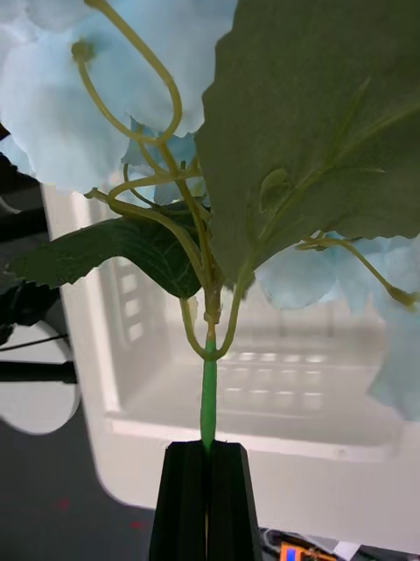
Question: what is distance of the spot at (x=251, y=340) to the camera
[cm]
Answer: 38

Question: How much distance lies between the spot at (x=378, y=477) and the spot at (x=267, y=499), point to point? [cm]
Answer: 14

Question: Give me the depth of the spot at (x=378, y=477). [cm]
Answer: 37

